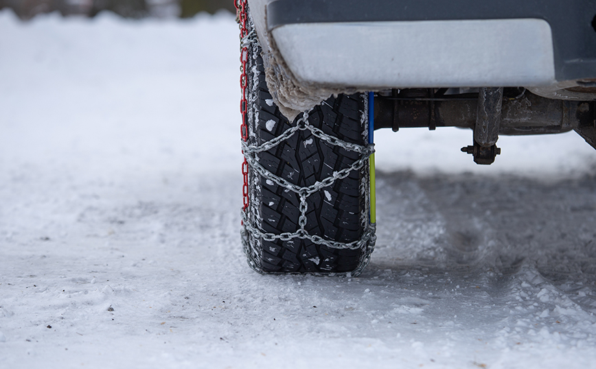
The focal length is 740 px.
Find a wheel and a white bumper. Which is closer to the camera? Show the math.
Wheel: pixel (305, 182), depth ≈ 165.8 cm
White bumper: pixel (419, 54), depth ≈ 128.3 cm
Compare the depths: 128.3 < 165.8
Answer: white bumper
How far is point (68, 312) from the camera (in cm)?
153.9
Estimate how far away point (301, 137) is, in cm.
164.3
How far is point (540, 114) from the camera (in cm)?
170.2
